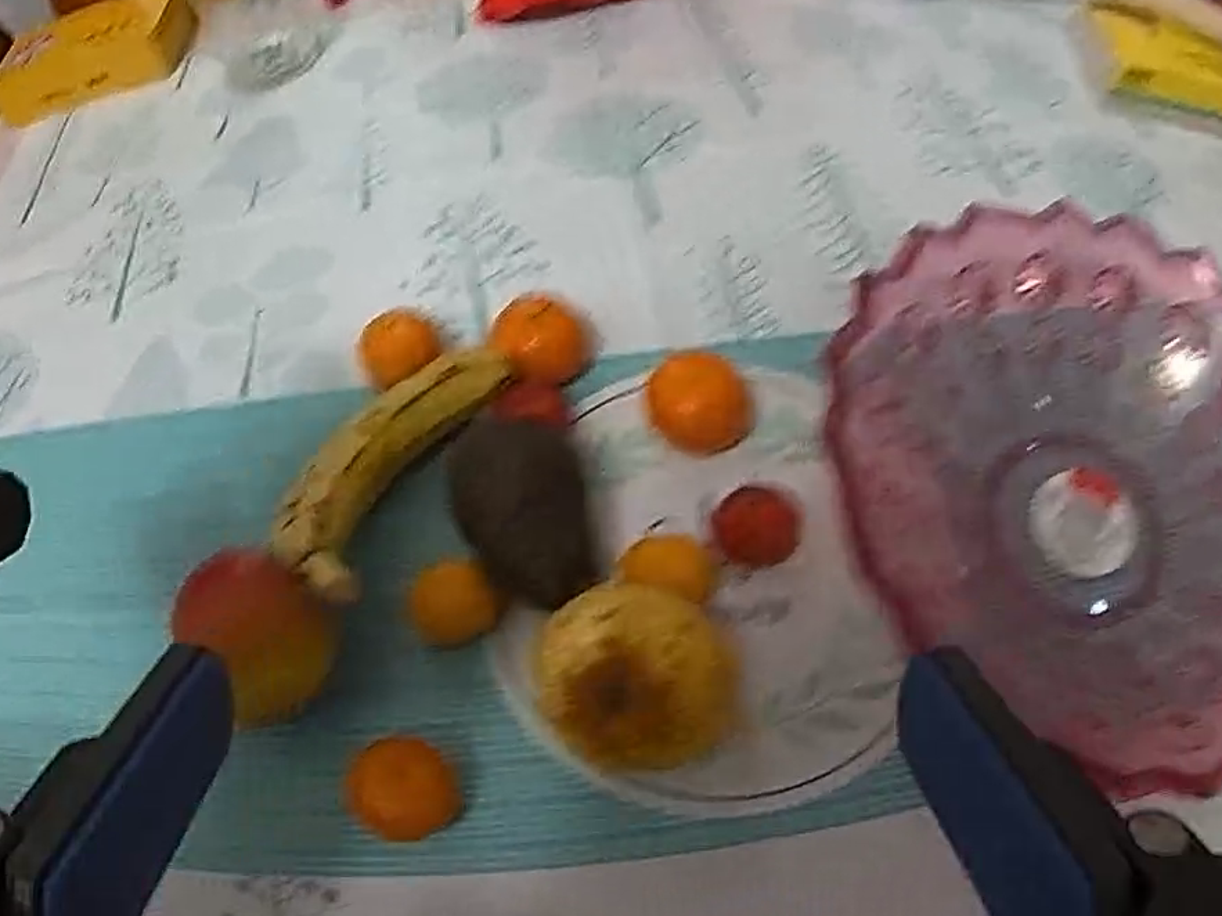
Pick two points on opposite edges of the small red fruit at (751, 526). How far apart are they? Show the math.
Actual size ≈ 3.7 cm
Edges: (710, 526), (800, 526)
Apparent size = 800 - 710 = 90 px
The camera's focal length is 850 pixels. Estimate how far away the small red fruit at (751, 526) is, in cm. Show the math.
Depth = focal length * actual size / apparent size = 850 * 3.7 / 90 = 34.9 cm
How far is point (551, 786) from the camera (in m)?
0.30
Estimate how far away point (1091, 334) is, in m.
0.36
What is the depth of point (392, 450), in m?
0.36
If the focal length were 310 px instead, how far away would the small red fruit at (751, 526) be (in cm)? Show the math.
Depth = focal length * actual size / apparent size = 310 * 3.7 / 90 = 12.7 cm
